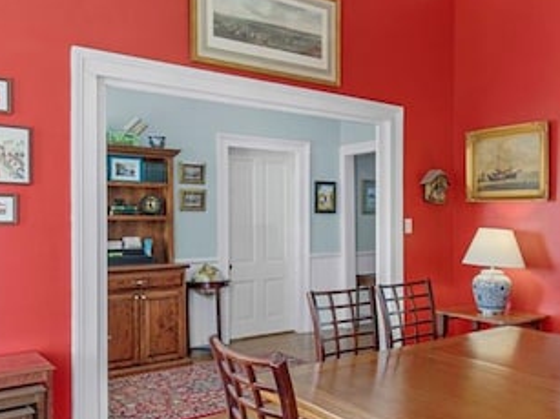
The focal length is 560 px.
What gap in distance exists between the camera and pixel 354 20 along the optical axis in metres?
4.18

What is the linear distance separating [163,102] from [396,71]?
2.40 metres

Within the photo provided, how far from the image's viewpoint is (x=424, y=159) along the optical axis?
4.53 meters

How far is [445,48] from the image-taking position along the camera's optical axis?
465 cm

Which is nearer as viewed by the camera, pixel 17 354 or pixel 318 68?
pixel 17 354

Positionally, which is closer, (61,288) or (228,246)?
(61,288)

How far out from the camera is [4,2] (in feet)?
9.83

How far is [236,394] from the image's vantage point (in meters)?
1.44

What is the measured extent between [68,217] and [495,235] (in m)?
2.82

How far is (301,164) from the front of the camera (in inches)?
253

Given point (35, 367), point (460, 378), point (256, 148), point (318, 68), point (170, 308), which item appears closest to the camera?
point (460, 378)

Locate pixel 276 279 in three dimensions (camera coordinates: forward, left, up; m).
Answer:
(6.38, 0.01, -0.81)

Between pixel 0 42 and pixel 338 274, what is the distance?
448 cm

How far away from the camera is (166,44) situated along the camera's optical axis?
3420mm

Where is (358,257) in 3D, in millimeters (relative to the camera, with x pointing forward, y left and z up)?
(6743, -986, -598)

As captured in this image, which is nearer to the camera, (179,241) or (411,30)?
(411,30)

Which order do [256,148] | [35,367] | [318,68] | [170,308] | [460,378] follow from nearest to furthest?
[460,378] → [35,367] → [318,68] → [170,308] → [256,148]

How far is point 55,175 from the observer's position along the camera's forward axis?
3.08 metres

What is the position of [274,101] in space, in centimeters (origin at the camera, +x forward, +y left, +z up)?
(378, 1, 71)

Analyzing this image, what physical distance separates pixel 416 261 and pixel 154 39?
2543mm

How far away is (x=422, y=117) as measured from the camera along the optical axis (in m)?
4.51

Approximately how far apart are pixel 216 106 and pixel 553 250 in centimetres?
362

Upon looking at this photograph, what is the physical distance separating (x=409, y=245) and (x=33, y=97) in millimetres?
2800
